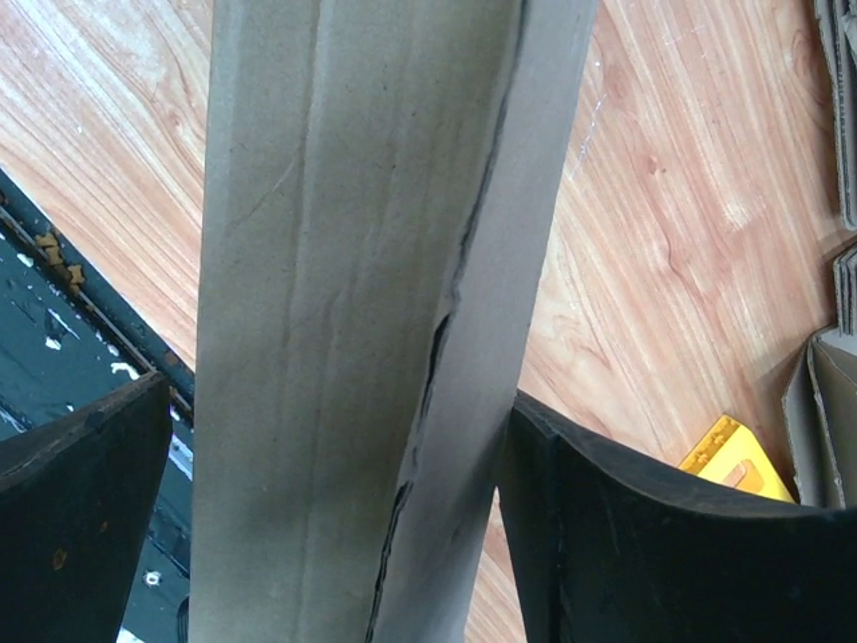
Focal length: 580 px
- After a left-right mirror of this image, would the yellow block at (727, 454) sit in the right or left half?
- Left.
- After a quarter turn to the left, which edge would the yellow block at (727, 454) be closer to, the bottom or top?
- Top.
